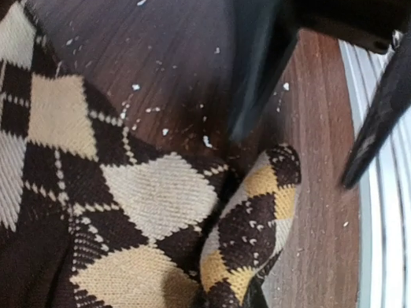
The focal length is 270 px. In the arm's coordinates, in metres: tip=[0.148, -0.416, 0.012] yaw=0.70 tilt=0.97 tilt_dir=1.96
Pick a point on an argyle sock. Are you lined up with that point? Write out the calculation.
Argyle sock: at (253, 217)
Going straight down, the gripper lands at: (228, 287)
Error right in the image ~ 0.001 m
Error up in the image ~ 0.024 m
Image right, in the arm's axes = (cos(yaw), sin(yaw)) = (cos(0.70), sin(0.70)) = (0.765, 0.644)
Image up, in the arm's axes = (-sin(yaw), cos(yaw)) = (-0.644, 0.765)
Move = error right * image right + error up * image up = 0.001 * (0.765, 0.644) + 0.024 * (-0.644, 0.765) = (-0.015, 0.019) m
Target = tip + move = (0.148, -0.416) + (-0.015, 0.019) = (0.133, -0.397) m
Distance to move = sqrt((-0.015)**2 + 0.019**2) = 0.024 m
Lined up (within 0.02 m)? 0.024 >= 0.02, so no
